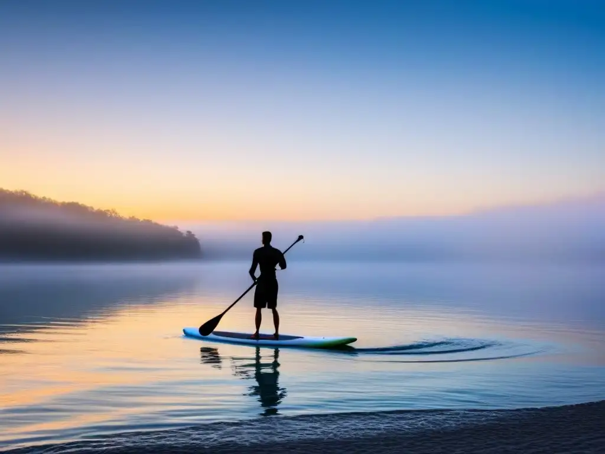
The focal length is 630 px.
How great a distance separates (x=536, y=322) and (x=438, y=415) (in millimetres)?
18033

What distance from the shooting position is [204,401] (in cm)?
936

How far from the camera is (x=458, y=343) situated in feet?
57.0

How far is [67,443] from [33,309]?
76.5ft

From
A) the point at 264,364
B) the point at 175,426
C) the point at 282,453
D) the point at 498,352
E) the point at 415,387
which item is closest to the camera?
the point at 282,453

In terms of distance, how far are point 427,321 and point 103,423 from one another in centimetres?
1774

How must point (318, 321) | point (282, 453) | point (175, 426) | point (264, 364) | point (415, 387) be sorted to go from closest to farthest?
point (282, 453), point (175, 426), point (415, 387), point (264, 364), point (318, 321)

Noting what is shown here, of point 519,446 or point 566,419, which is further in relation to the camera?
point 566,419

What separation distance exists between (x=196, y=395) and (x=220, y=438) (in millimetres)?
3144

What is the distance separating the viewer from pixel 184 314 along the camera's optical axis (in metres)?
25.8

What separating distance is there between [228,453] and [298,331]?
13775 millimetres

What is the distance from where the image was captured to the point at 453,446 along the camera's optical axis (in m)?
6.54

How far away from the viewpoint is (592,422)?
7660 mm

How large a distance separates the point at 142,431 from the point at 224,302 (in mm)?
27870

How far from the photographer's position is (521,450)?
638 cm

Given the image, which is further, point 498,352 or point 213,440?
point 498,352

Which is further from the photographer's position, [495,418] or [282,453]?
[495,418]

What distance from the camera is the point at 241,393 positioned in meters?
9.90

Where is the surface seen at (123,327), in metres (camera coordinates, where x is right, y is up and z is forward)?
(-5.83, -3.29, 20.56)

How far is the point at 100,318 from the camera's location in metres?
23.7

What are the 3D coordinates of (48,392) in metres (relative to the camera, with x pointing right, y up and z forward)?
(-4.02, -2.63, 9.99)

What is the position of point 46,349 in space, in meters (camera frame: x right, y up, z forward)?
(-6.19, -2.97, 15.27)

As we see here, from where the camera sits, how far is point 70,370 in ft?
39.8
